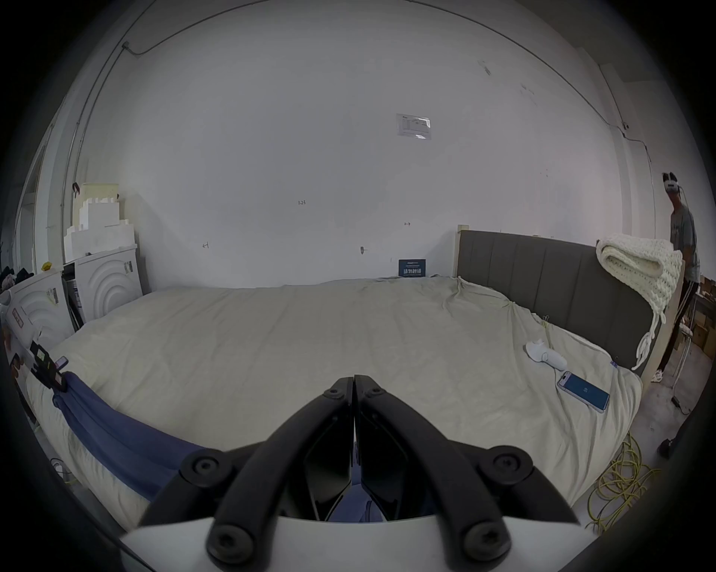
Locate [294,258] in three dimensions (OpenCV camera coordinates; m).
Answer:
(-0.363, -0.161, 1.171)

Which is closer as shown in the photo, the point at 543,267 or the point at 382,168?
the point at 543,267

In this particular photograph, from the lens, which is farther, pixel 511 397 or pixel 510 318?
pixel 510 318

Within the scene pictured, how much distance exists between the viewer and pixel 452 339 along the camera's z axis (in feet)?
1.787

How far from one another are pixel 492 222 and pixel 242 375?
1.595m

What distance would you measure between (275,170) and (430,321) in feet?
3.617

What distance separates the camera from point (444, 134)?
1054 mm

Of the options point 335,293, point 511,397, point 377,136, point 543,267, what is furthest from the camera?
point 377,136

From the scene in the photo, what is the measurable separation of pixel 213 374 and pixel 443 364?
21.14 inches

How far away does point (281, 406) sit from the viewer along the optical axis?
1.104 ft

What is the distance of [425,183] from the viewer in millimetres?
1136

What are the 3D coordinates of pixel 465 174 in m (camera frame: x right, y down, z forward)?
(0.692, -0.725, 1.139)

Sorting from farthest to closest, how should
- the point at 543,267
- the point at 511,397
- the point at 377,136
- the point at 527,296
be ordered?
the point at 377,136 > the point at 527,296 > the point at 543,267 > the point at 511,397

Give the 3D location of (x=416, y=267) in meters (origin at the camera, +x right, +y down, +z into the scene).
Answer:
(0.357, -0.118, 1.271)

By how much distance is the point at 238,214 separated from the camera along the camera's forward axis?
1.063 m

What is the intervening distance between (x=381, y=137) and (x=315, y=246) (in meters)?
0.758

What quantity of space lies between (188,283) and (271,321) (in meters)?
0.968

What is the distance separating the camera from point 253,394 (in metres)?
0.356

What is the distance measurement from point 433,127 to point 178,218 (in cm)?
173.4

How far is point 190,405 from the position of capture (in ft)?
0.945

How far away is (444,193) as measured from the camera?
1162 millimetres

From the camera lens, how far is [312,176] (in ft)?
3.483

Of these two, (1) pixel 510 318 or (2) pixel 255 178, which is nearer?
(1) pixel 510 318
